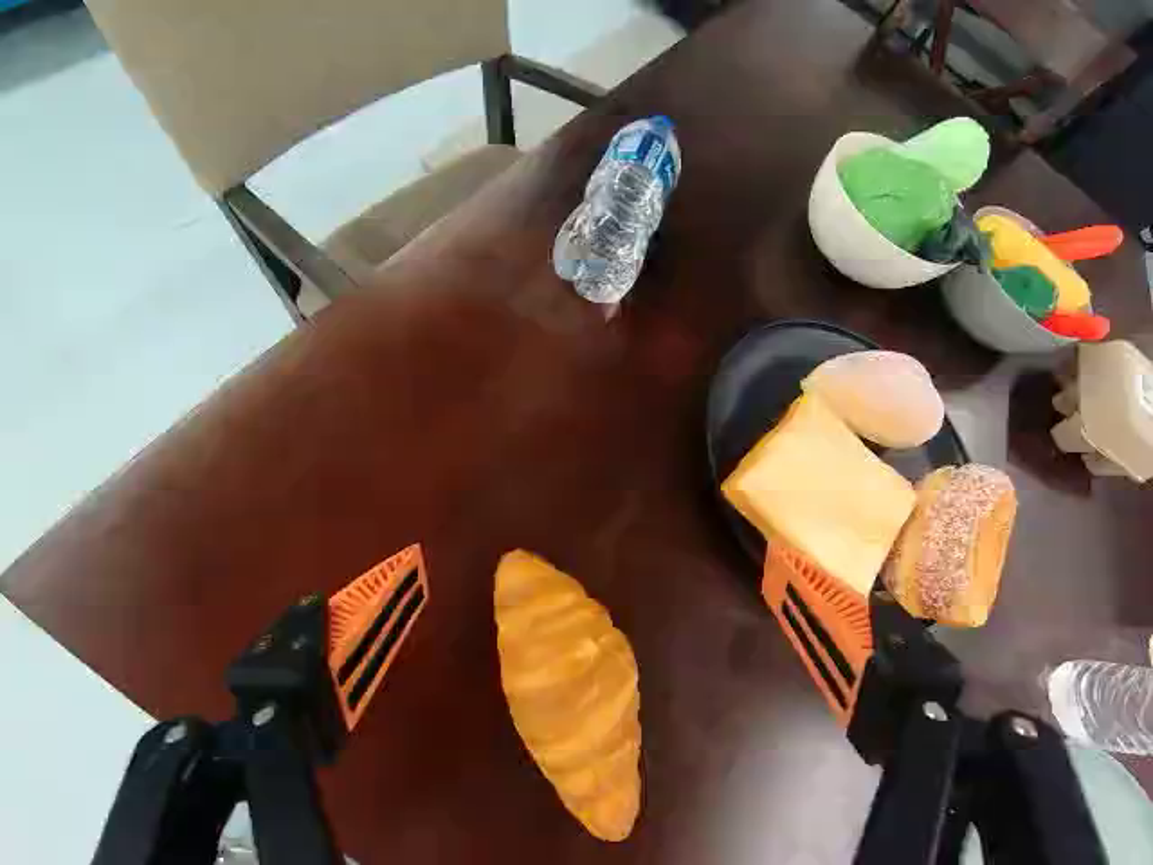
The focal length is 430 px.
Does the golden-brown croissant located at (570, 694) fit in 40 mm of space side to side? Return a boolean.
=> false
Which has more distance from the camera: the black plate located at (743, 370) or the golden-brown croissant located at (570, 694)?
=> the black plate
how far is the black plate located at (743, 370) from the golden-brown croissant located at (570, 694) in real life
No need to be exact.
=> 26 cm
